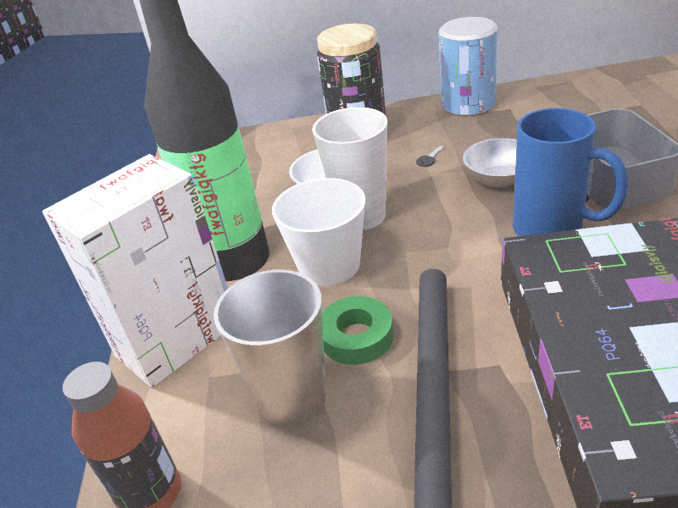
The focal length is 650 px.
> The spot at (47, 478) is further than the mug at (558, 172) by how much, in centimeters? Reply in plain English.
The spot at (47, 478) is 103.2 centimeters farther back.
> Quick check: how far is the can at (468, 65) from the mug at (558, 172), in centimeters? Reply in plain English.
28.9 centimeters or so.
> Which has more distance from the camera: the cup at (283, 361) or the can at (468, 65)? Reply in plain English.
That's the can.
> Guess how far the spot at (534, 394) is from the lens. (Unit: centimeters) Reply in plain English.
50.3 centimeters from the camera.
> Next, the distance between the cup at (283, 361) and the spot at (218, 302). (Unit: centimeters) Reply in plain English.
They're about 6.7 centimeters apart.
